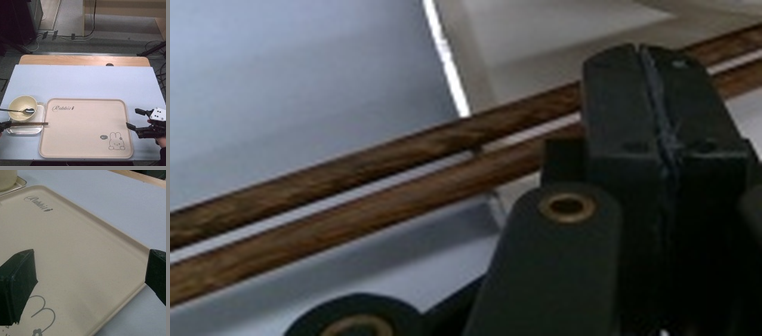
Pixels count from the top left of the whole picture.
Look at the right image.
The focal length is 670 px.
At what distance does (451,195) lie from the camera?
0.415 ft

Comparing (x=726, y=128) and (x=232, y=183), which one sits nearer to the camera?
(x=726, y=128)

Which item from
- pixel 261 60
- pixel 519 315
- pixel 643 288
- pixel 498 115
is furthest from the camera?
pixel 261 60

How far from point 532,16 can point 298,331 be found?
0.324 ft

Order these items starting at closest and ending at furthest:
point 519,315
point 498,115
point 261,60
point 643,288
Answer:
1. point 519,315
2. point 643,288
3. point 498,115
4. point 261,60

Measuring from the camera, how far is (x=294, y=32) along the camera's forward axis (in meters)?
0.147

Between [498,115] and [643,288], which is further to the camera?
[498,115]

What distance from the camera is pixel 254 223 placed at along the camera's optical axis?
0.130 m

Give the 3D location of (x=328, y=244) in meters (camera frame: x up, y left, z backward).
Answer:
(-0.013, 0.023, -0.125)

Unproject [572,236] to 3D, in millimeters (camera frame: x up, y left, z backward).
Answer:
(-7, -11, -70)

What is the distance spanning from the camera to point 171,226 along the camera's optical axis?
0.118 meters

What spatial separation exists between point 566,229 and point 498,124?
0.185ft

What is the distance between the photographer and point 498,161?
0.127 m

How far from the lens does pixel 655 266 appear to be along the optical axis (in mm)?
81

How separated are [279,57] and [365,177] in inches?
1.55

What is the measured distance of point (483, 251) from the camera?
13.8 centimetres

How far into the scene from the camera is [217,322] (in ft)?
0.448

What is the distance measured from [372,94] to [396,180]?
0.025 meters

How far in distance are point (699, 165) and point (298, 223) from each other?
7.4 cm

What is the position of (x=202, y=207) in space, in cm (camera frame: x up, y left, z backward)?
(-0.6, 4.3, -12.0)

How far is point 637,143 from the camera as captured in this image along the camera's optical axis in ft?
0.263

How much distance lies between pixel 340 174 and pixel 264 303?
0.032m
